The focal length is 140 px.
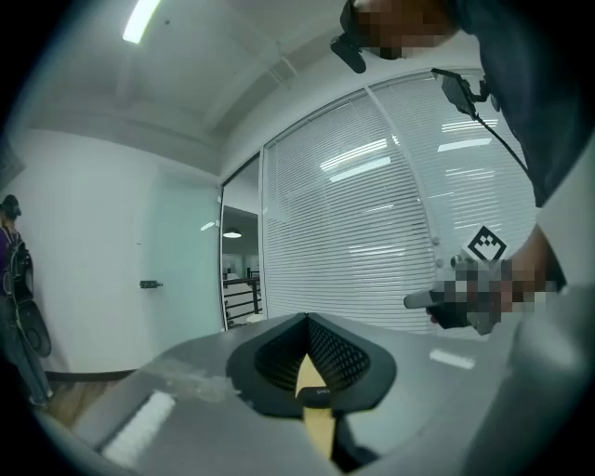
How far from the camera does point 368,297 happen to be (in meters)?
0.65

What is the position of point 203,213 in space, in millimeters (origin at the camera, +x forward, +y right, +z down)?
(1527, -1187, -311)

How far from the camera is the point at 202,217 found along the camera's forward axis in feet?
4.96

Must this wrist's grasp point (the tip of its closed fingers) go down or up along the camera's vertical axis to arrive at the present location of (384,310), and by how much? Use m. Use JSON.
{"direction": "down", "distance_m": 0.303}

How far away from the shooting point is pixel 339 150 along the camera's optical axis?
803mm

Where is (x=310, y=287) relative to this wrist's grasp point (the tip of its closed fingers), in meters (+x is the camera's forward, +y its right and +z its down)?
(0.738, 0.061, 0.256)

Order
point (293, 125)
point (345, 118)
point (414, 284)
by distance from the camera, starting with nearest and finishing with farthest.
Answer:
point (414, 284) < point (345, 118) < point (293, 125)

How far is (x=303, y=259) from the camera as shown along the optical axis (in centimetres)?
89.6

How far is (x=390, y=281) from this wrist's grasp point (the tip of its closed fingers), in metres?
0.67

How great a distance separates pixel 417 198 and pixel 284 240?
84.3 centimetres

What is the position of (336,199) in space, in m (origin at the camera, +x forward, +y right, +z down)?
(0.804, 0.220, -0.233)

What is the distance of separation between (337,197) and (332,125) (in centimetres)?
57.3

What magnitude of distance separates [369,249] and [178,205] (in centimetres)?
189.3

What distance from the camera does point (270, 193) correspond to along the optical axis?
3.717 feet

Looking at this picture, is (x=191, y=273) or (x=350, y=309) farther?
(x=191, y=273)

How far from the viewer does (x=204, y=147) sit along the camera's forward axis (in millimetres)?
1638

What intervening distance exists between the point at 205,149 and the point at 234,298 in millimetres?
2298

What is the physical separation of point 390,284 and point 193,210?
1978 mm

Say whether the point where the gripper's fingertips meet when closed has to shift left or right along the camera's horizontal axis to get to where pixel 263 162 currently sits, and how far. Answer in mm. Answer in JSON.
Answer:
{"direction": "left", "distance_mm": 350}

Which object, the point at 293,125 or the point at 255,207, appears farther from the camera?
the point at 255,207

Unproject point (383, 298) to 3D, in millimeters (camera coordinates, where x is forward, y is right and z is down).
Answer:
(601, 417, 299)

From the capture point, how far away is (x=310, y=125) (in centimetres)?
96.3

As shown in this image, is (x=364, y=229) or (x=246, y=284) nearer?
(x=364, y=229)

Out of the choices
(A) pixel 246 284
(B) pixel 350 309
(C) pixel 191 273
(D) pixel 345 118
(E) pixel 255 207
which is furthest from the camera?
(E) pixel 255 207

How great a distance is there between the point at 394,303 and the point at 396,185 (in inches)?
23.09

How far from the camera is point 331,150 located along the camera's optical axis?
841 mm

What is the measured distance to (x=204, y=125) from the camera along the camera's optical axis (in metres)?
1.56
